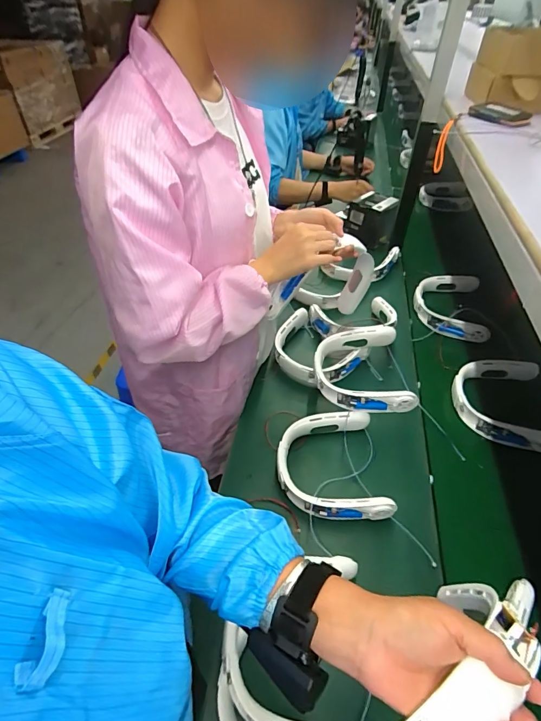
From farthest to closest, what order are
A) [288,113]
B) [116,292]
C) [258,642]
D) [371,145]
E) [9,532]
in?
1. [371,145]
2. [288,113]
3. [116,292]
4. [258,642]
5. [9,532]

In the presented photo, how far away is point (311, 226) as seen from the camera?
0.657m

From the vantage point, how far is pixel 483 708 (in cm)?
27.4

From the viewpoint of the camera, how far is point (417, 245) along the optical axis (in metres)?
1.821

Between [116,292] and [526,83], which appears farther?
[526,83]

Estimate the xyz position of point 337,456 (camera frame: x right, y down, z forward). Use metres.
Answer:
(0.139, 0.198, 0.813)

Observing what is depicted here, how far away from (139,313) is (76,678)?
0.403 m

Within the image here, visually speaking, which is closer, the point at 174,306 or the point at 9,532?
the point at 9,532

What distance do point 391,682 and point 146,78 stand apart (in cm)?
63.3

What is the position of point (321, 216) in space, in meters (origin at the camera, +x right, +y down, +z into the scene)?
(0.094, -0.264, 0.720)

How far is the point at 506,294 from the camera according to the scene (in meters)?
1.166

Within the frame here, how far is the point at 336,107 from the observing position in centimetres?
221.1

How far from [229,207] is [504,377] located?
77.6cm

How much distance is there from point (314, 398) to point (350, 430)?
13.0cm

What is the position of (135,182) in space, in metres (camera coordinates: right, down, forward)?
(-0.157, -0.207, 0.458)

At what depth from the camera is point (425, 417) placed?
896 mm

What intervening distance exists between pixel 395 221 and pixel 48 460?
1.346m

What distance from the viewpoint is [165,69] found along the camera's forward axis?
459mm

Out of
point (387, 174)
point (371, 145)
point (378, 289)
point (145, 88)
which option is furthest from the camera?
point (371, 145)

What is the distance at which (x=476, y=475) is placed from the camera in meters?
0.798

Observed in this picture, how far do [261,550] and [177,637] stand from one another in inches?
3.67

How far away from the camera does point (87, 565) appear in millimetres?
229

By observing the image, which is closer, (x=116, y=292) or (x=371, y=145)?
(x=116, y=292)
